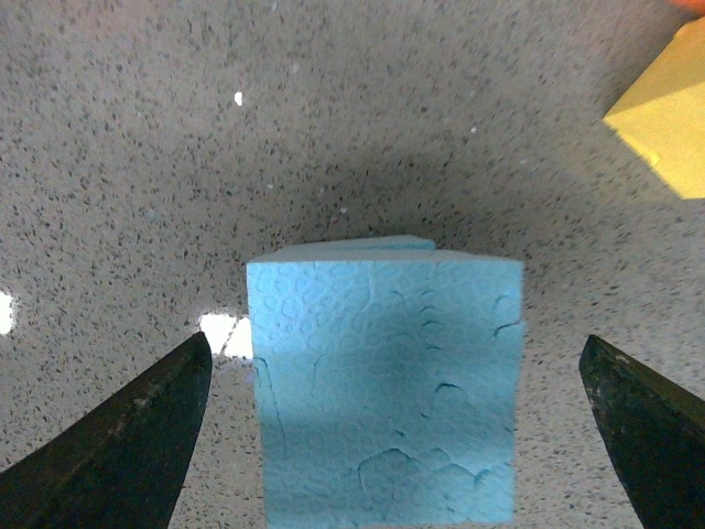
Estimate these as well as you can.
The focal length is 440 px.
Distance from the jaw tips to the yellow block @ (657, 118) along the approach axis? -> 4.6 in
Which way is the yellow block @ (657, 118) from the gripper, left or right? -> right
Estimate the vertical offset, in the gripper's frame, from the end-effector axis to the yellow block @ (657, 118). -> 1.2 in up
